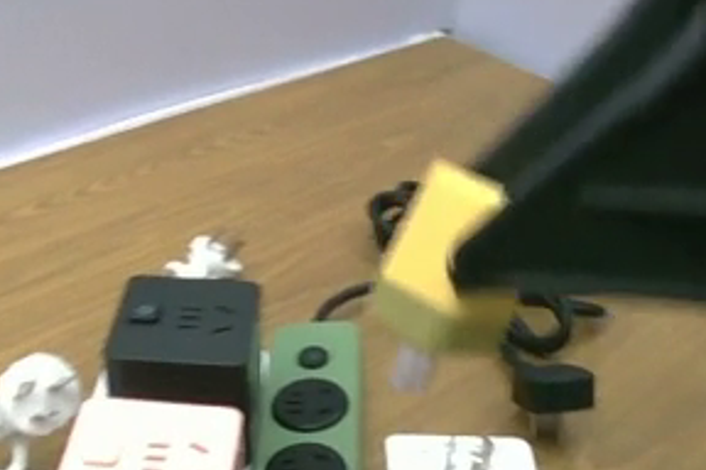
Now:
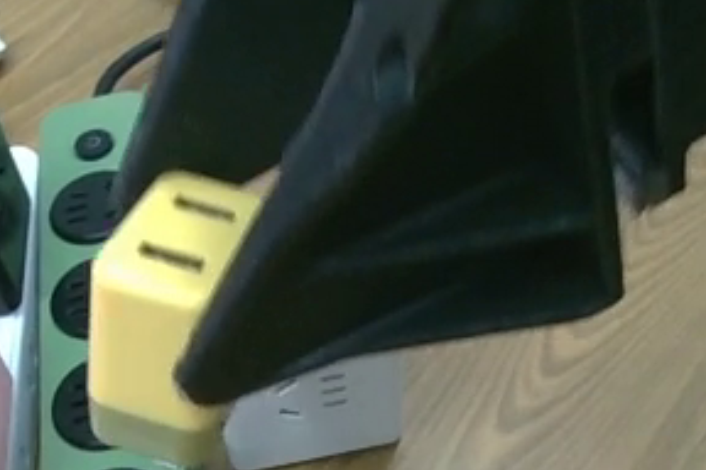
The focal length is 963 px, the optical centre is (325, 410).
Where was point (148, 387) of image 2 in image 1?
moved
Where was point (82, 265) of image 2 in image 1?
[293, 447]
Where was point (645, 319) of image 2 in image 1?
out of view
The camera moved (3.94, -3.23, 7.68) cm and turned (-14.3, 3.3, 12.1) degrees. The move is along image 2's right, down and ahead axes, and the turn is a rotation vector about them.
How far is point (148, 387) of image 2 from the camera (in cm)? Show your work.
In image 1: it moved, so can't triangulate
Depth by eye ~ 18.2 cm
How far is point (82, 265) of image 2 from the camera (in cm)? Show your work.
In image 1: (293, 447)
Lens distortion: small
Corrected for the turn = (293, 447) rotated by (14.3, -3.3, -12.1) degrees = (219, 217)
Shift in x = 219 - 82 = 137 px
Pixels from centre = 219 - 325 = -106 px
Depth = (focal length * move right - pixels from centre * move ahead) / shift = (963 * 3.94 - (-106) * 7.68) / 137 = (3794.22 - (-814.08)) / 137 = 4608.3 / 137 = 33.6 cm
